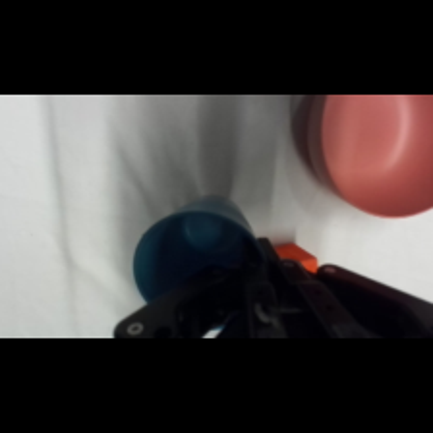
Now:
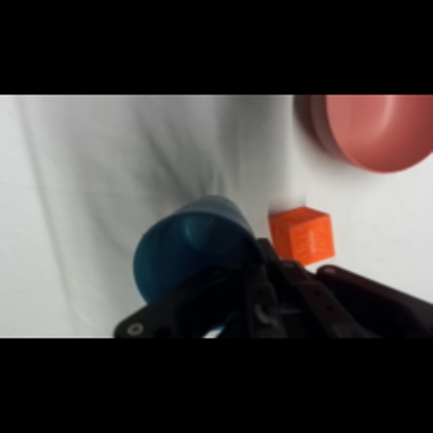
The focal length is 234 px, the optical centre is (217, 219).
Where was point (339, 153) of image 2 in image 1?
[333, 188]
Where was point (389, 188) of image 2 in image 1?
[394, 233]
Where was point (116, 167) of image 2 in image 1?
[83, 177]
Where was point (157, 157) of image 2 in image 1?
[129, 171]
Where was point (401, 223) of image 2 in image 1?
[405, 274]
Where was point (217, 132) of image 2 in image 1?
[200, 151]
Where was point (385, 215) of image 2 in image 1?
[387, 263]
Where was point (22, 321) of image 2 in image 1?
out of view
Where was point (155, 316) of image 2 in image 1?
on the gripper
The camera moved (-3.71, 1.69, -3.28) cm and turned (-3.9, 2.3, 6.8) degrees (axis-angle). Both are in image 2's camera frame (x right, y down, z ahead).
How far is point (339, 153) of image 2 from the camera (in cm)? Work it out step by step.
Same point in image 1: (333, 188)
Lens distortion: small
Without the rotation = (333, 188) rotated by (3.9, -2.3, -6.8) degrees = (318, 159)
Disparity in x = 318 - 339 = -21 px
Pixels from centre = 318 - 217 = 101 px
Depth = (focal length * move right - pixels from centre * move ahead) / disparity = (234 * (-3.71) - 101 * (-3.28)) / (-21) = (-868.14 - (-331.28)) / (-21) = -536.86 / (-21) = 25.6 cm
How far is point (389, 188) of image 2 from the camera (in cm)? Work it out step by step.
Same point in image 1: (394, 233)
Lens distortion: small
Without the rotation = (394, 233) rotated by (3.9, -2.3, -6.8) degrees = (379, 197)
Disparity in x = 379 - 389 = -10 px
Pixels from centre = 379 - 217 = 162 px
Depth = (focal length * move right - pixels from centre * move ahead) / disparity = (234 * (-3.71) - 162 * (-3.28)) / (-10) = (-868.14 - (-531.36)) / (-10) = -336.78 / (-10) = 33.7 cm
